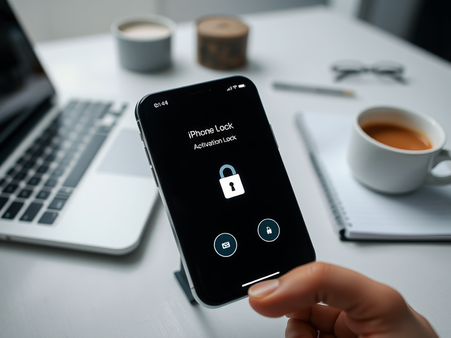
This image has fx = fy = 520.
Report the longest visible dimension of the eyeglasses at (373, 68). Answer in millimetres. Tell me briefly.
121 mm.
I'm curious how wide the wooden lid jar at (222, 42) is. Answer in millimetres. Tell me briefly.
85 mm, roughly.
Estimate the camera's range to the coffee cup at (144, 42). Answer in millimetres. Answer in a sentence.
That's 831 mm.
The pencil at (312, 89), length end to end? Answer in millimetres. Tell me briefly.
130 mm end to end.
